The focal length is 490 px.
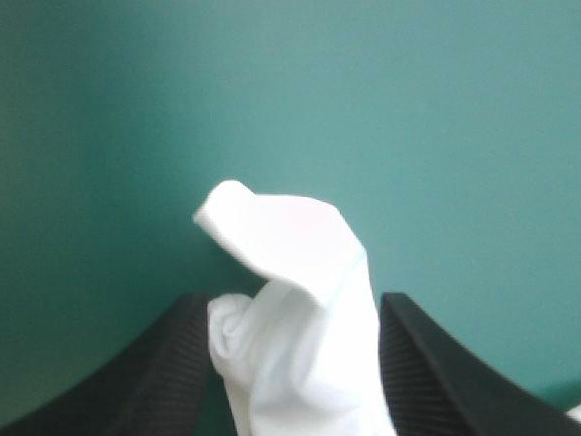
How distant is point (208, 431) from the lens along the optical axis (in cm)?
19.8

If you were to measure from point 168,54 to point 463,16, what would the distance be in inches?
5.28

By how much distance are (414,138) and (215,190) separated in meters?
0.090

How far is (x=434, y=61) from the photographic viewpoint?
22.1 centimetres

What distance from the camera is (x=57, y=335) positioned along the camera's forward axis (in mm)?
198

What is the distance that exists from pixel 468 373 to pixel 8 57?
0.693ft

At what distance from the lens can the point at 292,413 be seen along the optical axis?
0.553ft

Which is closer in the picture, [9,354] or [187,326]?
[187,326]

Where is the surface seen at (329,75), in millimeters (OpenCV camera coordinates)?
(17, -63, 216)

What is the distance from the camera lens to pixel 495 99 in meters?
0.222

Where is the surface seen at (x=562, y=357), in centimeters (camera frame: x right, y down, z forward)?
(11.6, 6.0, 21.5)

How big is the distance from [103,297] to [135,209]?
0.037 meters

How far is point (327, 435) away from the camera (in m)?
0.174

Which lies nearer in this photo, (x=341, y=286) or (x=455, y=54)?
(x=341, y=286)

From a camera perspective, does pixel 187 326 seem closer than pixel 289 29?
Yes

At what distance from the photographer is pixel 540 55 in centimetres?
22.6

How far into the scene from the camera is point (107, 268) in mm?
201

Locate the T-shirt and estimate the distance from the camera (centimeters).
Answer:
(288, 242), 18.1 centimeters
